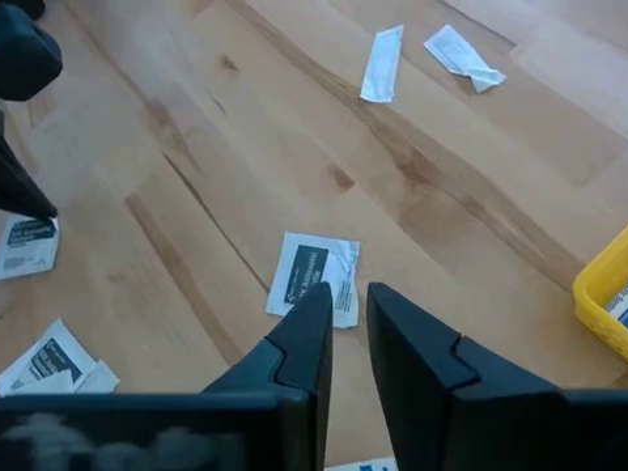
The camera is separated from the spot at pixel (387, 397) by 3.4 inches.
In this photo, of the spot at pixel (259, 181) and the spot at pixel (479, 323), the one closer to the camera is the spot at pixel (479, 323).
From the viewpoint of this photo, the spot at pixel (340, 251) is 10.1 inches away.
Relative to the camera, the spot at pixel (393, 283) sits at a depth of 9.6 inches.
